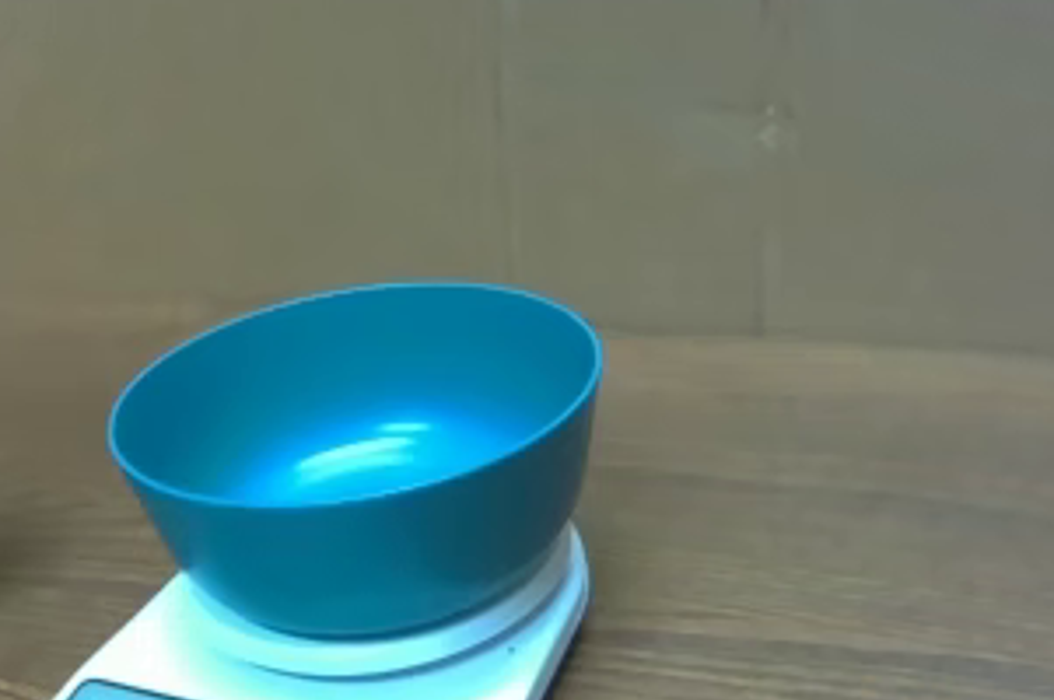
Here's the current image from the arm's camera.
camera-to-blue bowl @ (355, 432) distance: 46.7 cm.
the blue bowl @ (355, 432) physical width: 15.4 cm.
